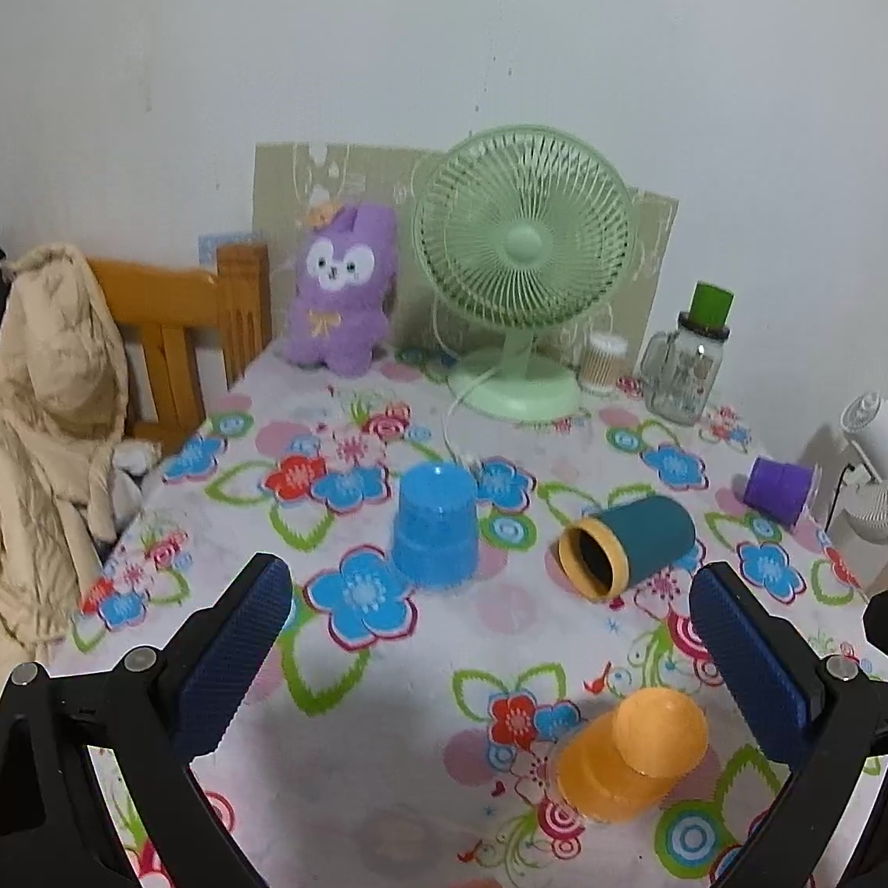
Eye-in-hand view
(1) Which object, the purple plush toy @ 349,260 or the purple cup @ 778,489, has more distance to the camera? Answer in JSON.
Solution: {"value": "purple plush toy"}
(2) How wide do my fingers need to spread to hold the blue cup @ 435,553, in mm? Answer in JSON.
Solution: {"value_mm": 58}
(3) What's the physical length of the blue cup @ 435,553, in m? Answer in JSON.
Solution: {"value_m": 0.09}
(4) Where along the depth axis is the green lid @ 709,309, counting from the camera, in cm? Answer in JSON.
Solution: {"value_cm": 56}
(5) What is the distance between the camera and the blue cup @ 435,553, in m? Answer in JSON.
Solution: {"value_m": 0.32}
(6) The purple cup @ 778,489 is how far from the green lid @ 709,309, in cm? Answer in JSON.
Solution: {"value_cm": 24}
